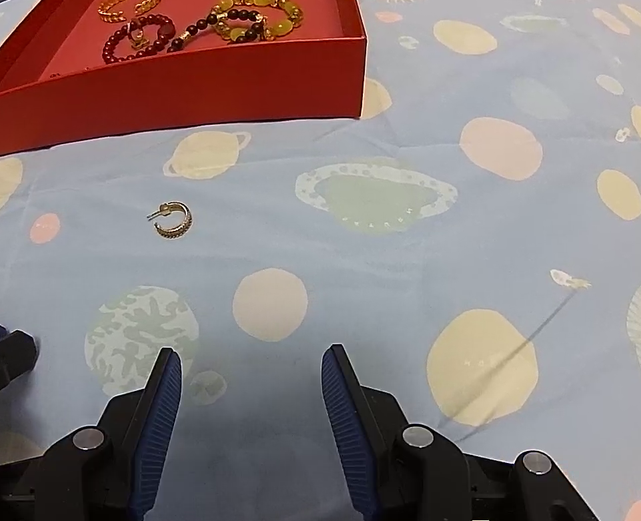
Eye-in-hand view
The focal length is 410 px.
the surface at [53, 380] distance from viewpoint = 143 mm
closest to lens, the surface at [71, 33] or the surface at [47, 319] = The surface at [47, 319]
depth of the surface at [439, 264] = 167 mm
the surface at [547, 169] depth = 191 mm
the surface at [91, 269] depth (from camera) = 169 mm
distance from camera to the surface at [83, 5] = 292 mm
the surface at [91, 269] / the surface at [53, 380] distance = 55 mm
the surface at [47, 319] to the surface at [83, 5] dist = 320 mm
